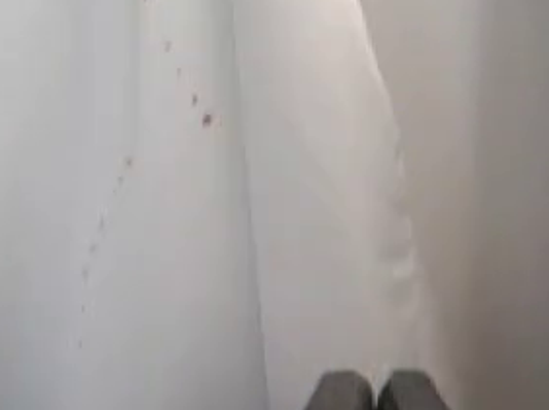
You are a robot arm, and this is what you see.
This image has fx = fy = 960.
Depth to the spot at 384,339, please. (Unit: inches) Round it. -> around 31 in
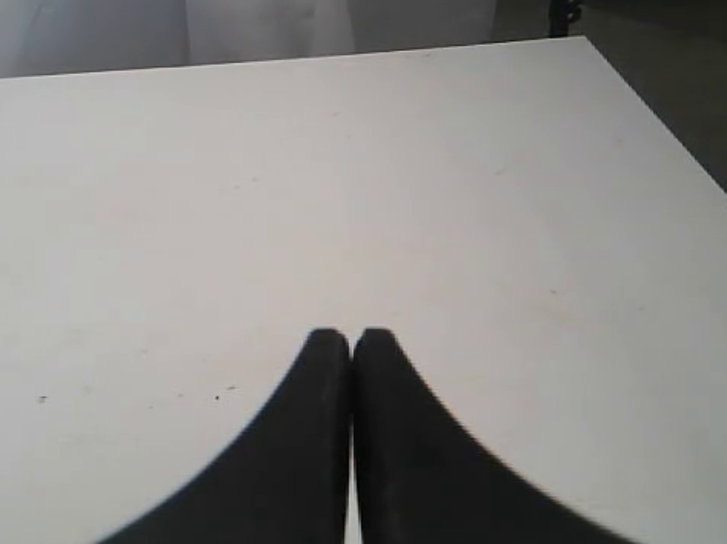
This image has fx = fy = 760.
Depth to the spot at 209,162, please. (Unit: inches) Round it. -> around 21 in
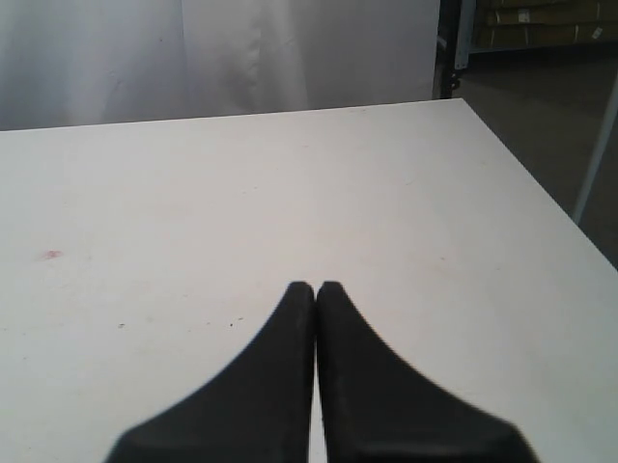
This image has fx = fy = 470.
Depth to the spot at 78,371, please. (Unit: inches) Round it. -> around 13 in
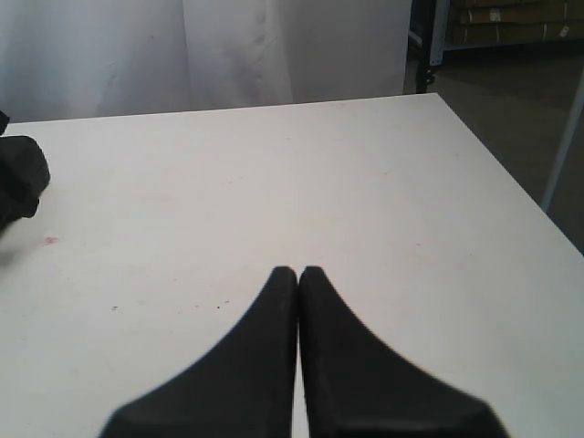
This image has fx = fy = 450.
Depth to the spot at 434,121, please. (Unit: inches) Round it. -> around 24 in
